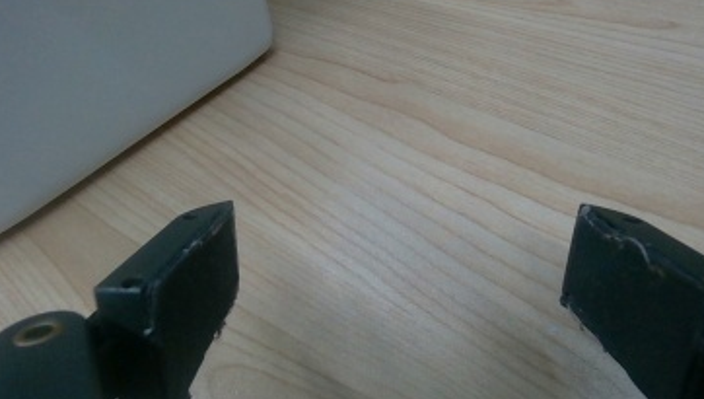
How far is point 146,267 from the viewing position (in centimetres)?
6.7

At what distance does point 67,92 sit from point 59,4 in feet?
0.09

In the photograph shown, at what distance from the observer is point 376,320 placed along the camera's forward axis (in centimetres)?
11.9

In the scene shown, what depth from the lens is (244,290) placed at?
0.425ft

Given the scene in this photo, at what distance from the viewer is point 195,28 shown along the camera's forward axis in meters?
0.17

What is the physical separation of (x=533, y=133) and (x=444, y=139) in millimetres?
33

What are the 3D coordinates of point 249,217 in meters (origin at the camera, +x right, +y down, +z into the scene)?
(-0.035, 0.006, 0.147)

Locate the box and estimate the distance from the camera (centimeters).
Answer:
(84, 82), 14.5 centimeters

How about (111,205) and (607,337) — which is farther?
(111,205)

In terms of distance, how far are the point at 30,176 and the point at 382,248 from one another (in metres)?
0.12

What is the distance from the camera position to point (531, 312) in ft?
0.38

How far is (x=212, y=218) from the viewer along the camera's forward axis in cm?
8.5

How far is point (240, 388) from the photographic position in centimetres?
11.2

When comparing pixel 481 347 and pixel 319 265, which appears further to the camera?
pixel 319 265

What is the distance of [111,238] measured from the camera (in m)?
0.15

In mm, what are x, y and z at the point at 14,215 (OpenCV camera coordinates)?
(-118, 5, 148)

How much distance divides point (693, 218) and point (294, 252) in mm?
124

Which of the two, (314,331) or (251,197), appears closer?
(314,331)
